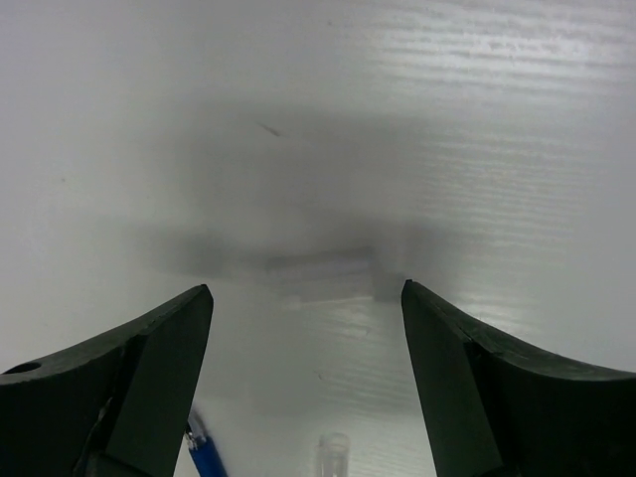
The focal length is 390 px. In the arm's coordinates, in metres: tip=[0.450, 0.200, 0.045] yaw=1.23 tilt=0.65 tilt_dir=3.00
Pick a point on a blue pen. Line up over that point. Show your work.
Blue pen: pixel (206, 457)
Spot straight below the gripper: (311, 281)
Offset right in the picture ≈ -0.055 m
Offset up in the picture ≈ -0.094 m
Picture right, in the arm's axes = (cos(yaw), sin(yaw)) = (cos(1.23), sin(1.23)) = (0.334, 0.942)
Picture up, in the arm's axes = (-sin(yaw), cos(yaw)) = (-0.942, 0.334)
Move = offset right × picture right + offset up × picture up = -0.055 × (0.334, 0.942) + (-0.094) × (-0.942, 0.334) = (0.070, -0.083) m
Target = tip + move = (0.450, 0.200) + (0.070, -0.083) = (0.520, 0.117) m
Distance to move = √(0.070² + (-0.083)²) = 0.109 m
Lined up before moving (within 0.02 m)? 0.109 ≥ 0.02, so no
